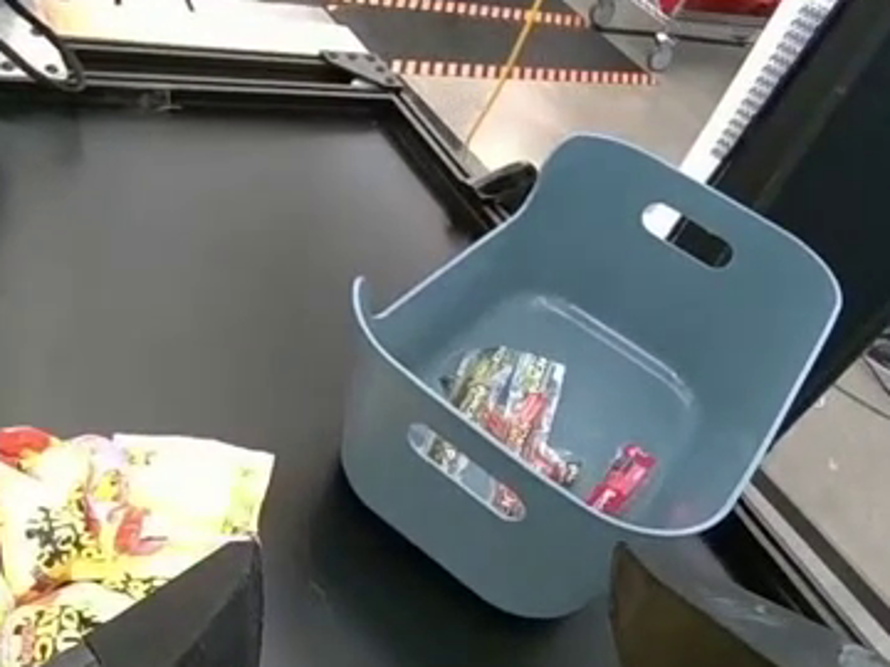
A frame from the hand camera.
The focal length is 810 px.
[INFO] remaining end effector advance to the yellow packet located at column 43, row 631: 15.0 cm
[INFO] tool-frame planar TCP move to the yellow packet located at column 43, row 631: Left: 12.5 cm; down: 11.0 cm
